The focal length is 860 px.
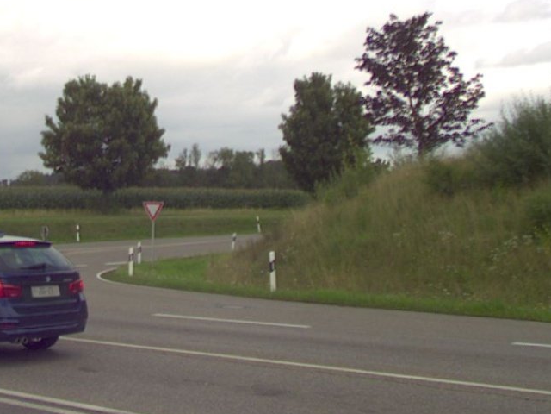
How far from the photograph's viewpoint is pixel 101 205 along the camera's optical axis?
65050mm

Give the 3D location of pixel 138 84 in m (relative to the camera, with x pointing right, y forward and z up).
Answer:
(-10.54, 65.72, 9.13)

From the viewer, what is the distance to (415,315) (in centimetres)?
1704

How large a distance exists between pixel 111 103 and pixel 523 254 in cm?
4507

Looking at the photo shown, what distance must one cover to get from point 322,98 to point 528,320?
177 feet

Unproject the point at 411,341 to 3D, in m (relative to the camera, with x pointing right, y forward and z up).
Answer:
(1.74, 12.14, -1.75)

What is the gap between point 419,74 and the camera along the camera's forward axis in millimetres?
41267

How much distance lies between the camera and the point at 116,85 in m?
62.4

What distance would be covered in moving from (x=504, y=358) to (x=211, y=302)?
9796mm

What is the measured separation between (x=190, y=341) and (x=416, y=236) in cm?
1376

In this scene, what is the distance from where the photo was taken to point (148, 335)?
40.1ft

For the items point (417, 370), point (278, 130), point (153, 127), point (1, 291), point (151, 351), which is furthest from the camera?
point (278, 130)

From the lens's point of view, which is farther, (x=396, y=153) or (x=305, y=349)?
(x=396, y=153)

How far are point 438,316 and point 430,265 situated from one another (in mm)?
6408

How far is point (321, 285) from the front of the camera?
24.3 metres

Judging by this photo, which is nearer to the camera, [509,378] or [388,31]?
[509,378]

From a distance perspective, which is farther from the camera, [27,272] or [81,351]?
[81,351]

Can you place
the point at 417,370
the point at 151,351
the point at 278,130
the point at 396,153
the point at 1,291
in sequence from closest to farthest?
the point at 1,291 < the point at 417,370 < the point at 151,351 < the point at 396,153 < the point at 278,130

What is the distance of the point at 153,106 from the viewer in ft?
211

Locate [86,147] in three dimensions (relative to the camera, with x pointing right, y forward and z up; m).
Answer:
(-14.97, 67.23, 4.66)

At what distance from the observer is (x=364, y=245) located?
2548 centimetres

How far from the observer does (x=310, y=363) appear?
10.00 metres

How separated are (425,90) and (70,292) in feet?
106
